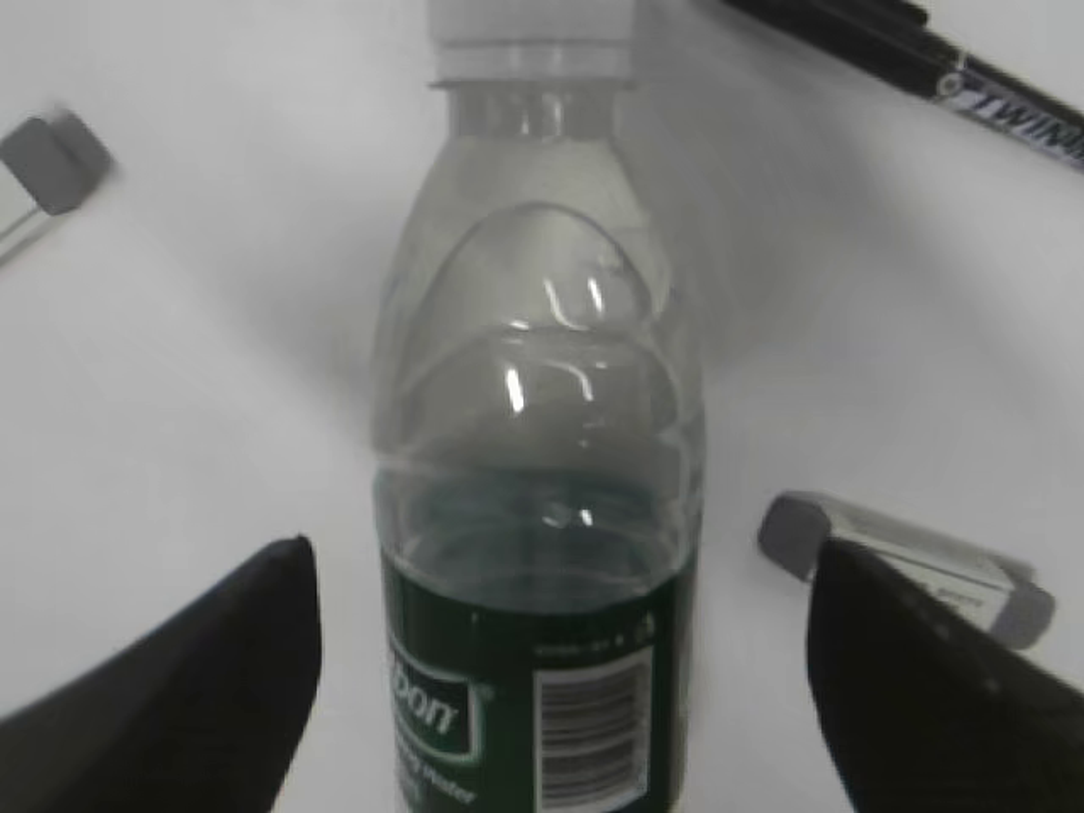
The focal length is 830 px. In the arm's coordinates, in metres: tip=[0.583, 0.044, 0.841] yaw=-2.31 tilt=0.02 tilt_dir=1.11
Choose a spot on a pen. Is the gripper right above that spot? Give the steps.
Pen: pixel (878, 34)
Going straight down, the gripper lands at: (562, 576)
Gap right in the image ≈ 0.054 m
Gap up in the image ≈ 0.079 m
Image right, in the arm's axes = (cos(yaw), sin(yaw)) = (cos(-2.31), sin(-2.31)) = (-0.674, -0.739)
Image up, in the arm's axes = (-sin(yaw), cos(yaw)) = (0.739, -0.674)
Move = gap right × image right + gap up × image up = 0.054 × (-0.674, -0.739) + 0.079 × (0.739, -0.674) = (0.022, -0.093) m
Goal = tip + move = (0.583, 0.044) + (0.022, -0.093) = (0.605, -0.049) m
Distance to move = √(0.022² + (-0.093)²) = 0.096 m
Lined up (within 0.02 m)? 0.096 ≥ 0.02, so no
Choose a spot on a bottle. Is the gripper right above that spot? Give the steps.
Bottle: pixel (539, 405)
Going straight down, the gripper lands at: (562, 576)
Gap right in the image ≈ -0.004 m
Gap up in the image ≈ 0.027 m
Image right, in the arm's axes = (cos(yaw), sin(yaw)) = (cos(-2.31), sin(-2.31)) = (-0.674, -0.739)
Image up, in the arm's axes = (-sin(yaw), cos(yaw)) = (0.739, -0.674)
Move = gap right × image right + gap up × image up = -0.004 × (-0.674, -0.739) + 0.027 × (0.739, -0.674) = (0.023, -0.015) m
Goal = tip + move = (0.583, 0.044) + (0.023, -0.015) = (0.606, 0.029) m
Distance to move = √(0.023² + (-0.015)²) = 0.027 m
Lined up (within 0.02 m)? 0.027 ≥ 0.02, so no
